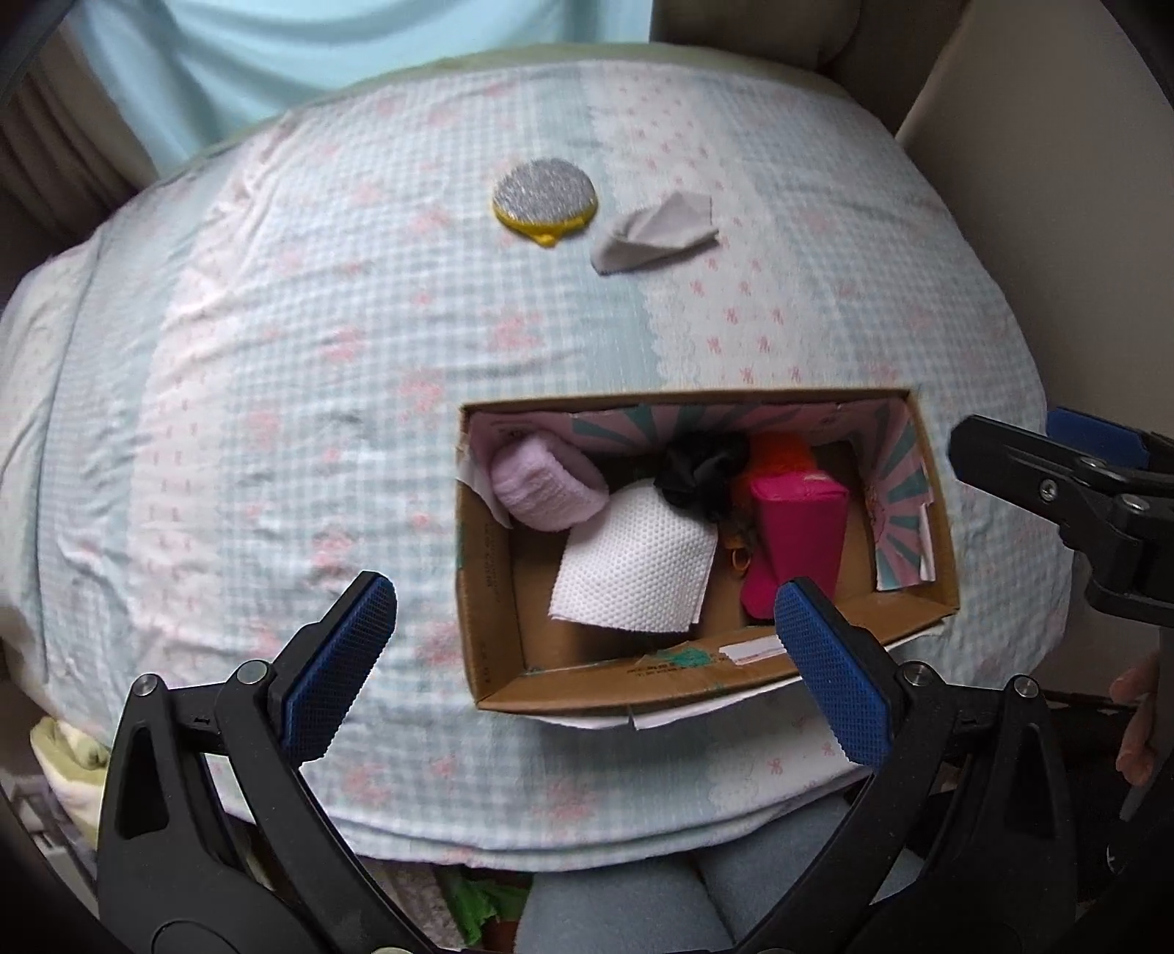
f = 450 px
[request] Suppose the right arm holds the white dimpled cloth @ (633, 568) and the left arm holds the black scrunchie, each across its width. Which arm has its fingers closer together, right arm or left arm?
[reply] left arm
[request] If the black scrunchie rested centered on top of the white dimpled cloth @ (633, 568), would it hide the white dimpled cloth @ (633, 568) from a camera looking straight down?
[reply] no
